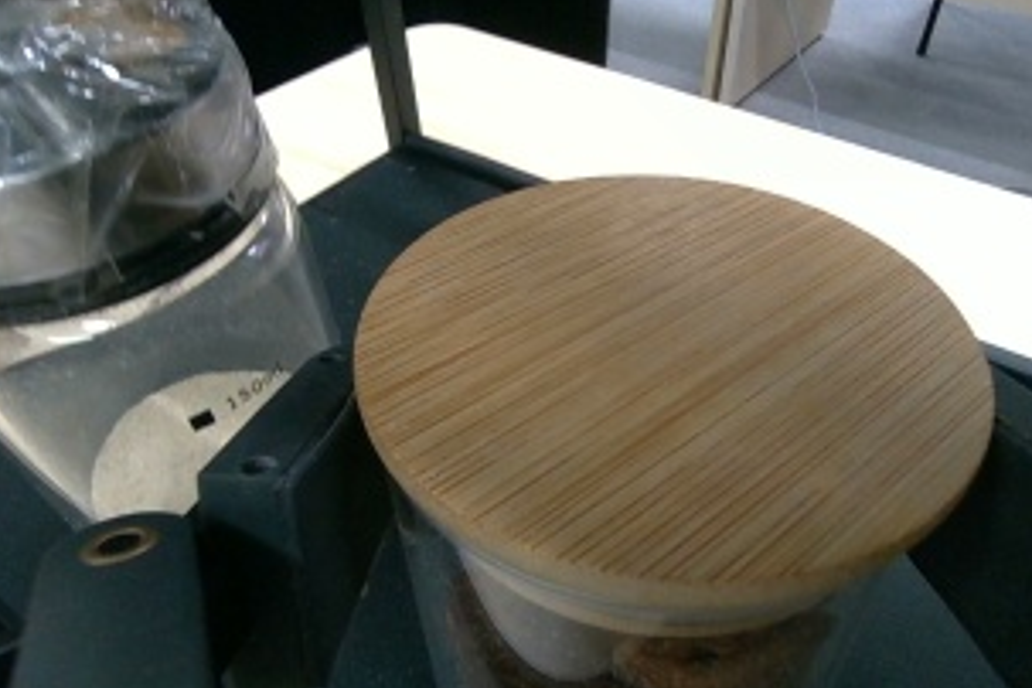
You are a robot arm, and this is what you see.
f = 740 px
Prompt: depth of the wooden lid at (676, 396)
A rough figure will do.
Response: 6 cm.

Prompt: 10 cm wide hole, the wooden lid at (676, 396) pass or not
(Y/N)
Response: Y.

